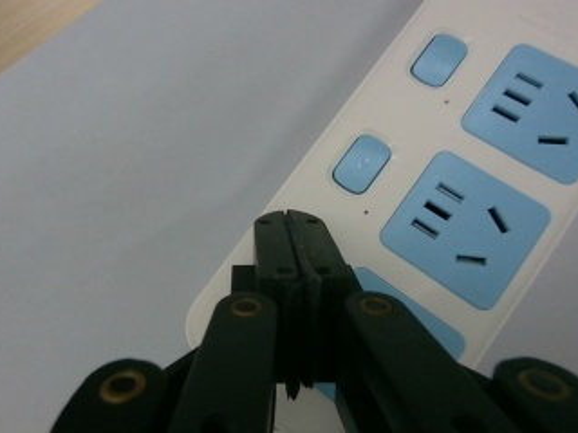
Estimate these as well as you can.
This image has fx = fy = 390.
Operator: Estimate how far from the lens the point at x=190, y=83 is. [inches] Digits only.
Robot: 6.6
Operator: Find out if the strip at x=450, y=154 is farther than 3 inches from the camera
Return a boolean.
Robot: true
